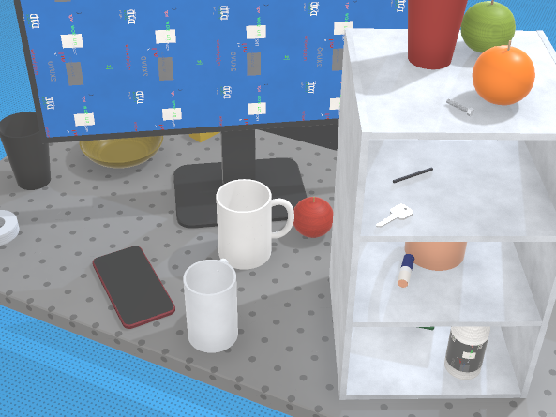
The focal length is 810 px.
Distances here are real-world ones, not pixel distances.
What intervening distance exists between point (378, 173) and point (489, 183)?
5.24 inches

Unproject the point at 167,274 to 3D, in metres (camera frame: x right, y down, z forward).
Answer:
(-0.167, 0.099, 1.235)

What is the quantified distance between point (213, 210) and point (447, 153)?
18.39 inches

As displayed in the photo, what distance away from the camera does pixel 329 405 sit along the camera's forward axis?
1.04 meters

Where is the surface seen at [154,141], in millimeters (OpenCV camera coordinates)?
(-226, -122, 1487)

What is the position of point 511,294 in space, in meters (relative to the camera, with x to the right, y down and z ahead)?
(0.290, 0.107, 1.001)

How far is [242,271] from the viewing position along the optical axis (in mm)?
1240

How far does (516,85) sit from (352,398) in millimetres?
466

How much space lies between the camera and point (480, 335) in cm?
101.8

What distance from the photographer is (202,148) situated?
1499mm

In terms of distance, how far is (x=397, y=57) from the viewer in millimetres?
920

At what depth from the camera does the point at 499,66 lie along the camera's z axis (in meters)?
0.80

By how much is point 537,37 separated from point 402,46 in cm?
17.0

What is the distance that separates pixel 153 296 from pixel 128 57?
35.3 centimetres

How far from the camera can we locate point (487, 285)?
1014 millimetres

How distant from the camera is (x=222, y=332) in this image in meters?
1.09

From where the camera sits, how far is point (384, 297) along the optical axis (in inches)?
39.21
